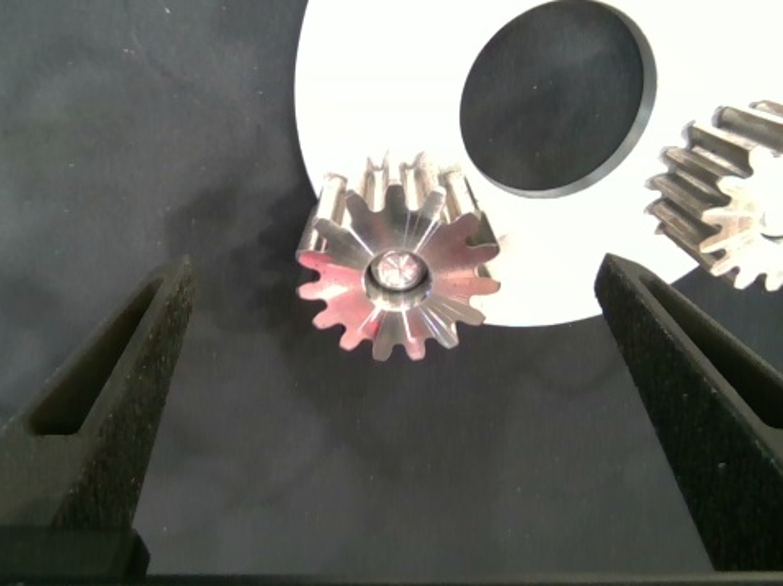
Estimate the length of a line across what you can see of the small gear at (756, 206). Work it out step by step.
Actual size ≈ 4.2 cm
Edge pixels: (756, 104), (756, 276)
Size in pixels = 276 − 104 = 172 px
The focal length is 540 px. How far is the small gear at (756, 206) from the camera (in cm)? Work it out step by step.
Depth = focal length × actual size / size in pixels = 540 × 4.2 / 172 = 13.2 cm
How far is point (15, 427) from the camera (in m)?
0.08
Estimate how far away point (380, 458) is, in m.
0.22
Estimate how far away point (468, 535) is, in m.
0.24
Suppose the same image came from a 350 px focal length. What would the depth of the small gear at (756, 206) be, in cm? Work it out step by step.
Depth = focal length × actual size / size in pixels = 350 × 4.2 / 172 = 8.5 cm
